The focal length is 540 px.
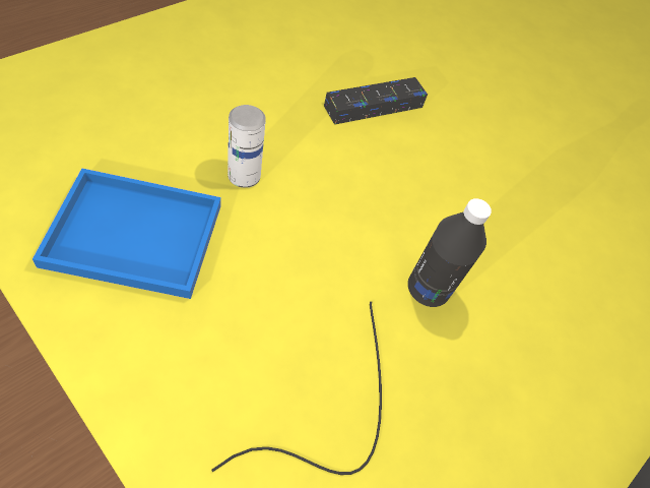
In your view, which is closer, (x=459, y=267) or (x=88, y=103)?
(x=459, y=267)

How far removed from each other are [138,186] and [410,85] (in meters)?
0.54

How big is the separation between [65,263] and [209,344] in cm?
22.3

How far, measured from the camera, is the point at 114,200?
2.695ft

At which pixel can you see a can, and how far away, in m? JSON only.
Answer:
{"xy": [245, 145], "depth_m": 0.795}

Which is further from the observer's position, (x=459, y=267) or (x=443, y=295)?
(x=443, y=295)

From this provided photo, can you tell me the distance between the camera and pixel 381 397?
2.346 feet

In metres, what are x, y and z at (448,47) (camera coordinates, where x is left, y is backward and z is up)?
(-0.268, -1.182, 0.426)

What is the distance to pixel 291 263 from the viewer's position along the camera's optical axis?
812 millimetres

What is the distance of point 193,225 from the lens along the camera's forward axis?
0.82 meters

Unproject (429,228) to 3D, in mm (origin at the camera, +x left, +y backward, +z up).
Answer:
(-170, -891, 26)

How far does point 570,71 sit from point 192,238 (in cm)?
91.5

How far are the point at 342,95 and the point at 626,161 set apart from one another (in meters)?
0.57

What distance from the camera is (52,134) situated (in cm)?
87.7

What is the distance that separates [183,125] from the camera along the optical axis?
933 mm

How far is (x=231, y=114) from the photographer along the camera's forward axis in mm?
779

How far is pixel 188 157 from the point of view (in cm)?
89.6

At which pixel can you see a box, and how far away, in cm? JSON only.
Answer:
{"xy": [375, 100], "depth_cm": 99.5}

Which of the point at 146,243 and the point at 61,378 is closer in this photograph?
the point at 61,378

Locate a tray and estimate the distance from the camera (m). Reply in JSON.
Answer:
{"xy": [130, 234], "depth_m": 0.793}
